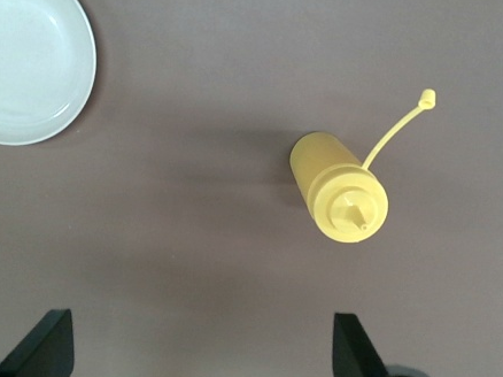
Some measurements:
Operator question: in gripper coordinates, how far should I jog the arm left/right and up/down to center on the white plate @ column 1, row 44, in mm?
244 mm left / 150 mm up
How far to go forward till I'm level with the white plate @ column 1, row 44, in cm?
34.4 cm
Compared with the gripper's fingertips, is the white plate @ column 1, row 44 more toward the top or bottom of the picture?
top
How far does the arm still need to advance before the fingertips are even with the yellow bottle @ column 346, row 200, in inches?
7.8 in
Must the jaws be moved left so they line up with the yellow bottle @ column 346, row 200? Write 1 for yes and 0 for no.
0
